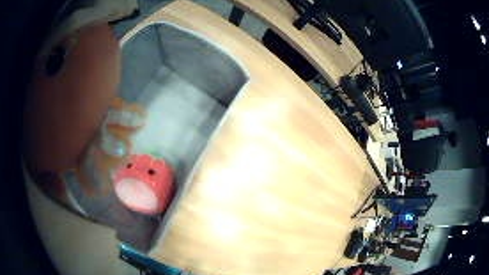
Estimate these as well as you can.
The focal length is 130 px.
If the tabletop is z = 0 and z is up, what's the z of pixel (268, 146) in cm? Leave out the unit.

0.0

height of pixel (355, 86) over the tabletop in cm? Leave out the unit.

12.1

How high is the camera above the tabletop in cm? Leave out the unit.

33.8

